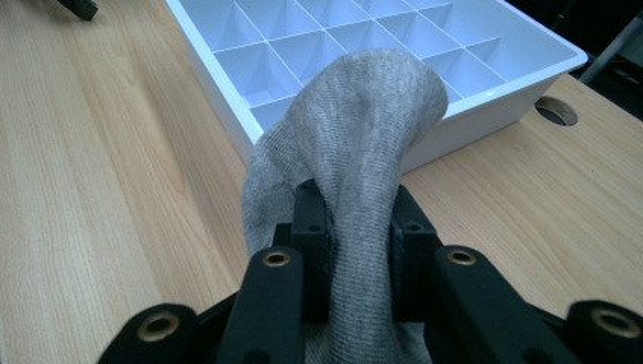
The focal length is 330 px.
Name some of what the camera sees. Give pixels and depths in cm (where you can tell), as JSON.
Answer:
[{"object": "sock", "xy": [357, 128], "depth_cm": 9.2}, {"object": "white compartment tray", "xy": [522, 91]}]

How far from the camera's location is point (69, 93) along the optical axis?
299mm

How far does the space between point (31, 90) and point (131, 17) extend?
14.3 centimetres

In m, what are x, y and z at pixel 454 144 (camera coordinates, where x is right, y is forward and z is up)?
(0.121, 0.298, 0.033)

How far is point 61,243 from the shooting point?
22.0cm

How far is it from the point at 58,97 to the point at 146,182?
13.3 cm

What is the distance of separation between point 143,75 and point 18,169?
0.440 ft

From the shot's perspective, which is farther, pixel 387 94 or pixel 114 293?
pixel 114 293

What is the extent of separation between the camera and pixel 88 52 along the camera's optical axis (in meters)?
0.34

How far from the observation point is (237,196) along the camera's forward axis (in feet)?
0.84

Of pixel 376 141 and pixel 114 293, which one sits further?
pixel 114 293

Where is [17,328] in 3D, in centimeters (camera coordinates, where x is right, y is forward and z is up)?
(-17.5, 18.9, -8.4)

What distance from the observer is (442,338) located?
67 mm

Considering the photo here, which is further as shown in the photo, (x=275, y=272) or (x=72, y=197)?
(x=72, y=197)

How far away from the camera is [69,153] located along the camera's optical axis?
0.858 ft

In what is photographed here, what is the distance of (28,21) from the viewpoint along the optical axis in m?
0.35

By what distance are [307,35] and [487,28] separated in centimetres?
19.8

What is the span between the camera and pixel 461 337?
5.6 centimetres
